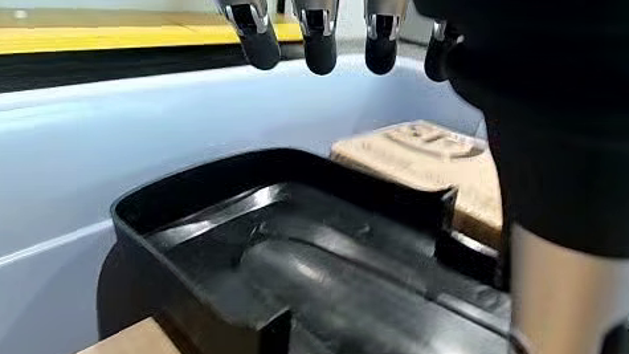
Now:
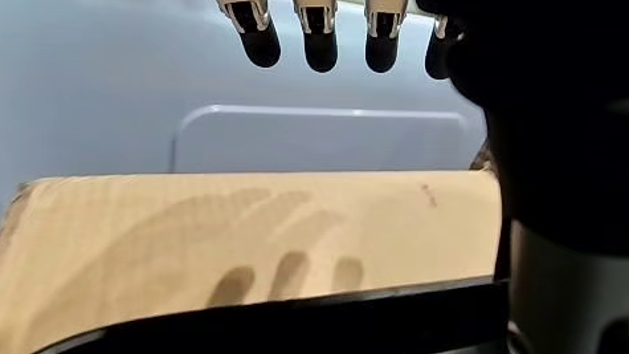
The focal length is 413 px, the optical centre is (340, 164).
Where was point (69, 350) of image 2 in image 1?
out of view
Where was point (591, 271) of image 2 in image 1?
on the gripper
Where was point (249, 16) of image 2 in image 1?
on the gripper
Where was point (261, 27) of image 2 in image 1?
on the gripper
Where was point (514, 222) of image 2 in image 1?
on the gripper
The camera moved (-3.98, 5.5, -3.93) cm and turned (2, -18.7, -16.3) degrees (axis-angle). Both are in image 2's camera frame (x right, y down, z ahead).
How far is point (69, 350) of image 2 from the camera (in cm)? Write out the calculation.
In image 1: out of view, so can't triangulate
Depth ≈ 11.2 cm
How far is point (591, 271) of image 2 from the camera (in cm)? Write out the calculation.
In image 1: it moves with the camera, so can't triangulate
Depth ≈ 6.4 cm
